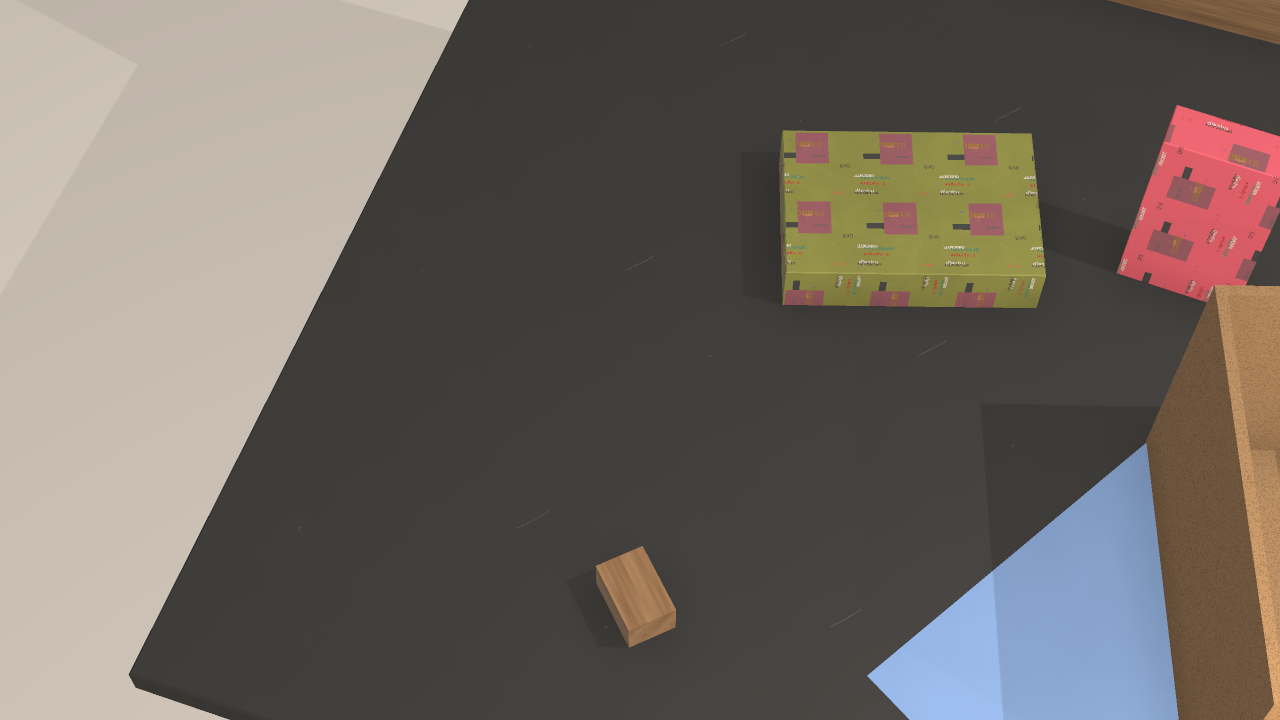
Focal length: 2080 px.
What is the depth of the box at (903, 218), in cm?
163.8
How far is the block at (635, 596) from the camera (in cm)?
150.6
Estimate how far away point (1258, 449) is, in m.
1.584
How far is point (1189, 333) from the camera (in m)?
1.643
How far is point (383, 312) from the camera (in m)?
1.652
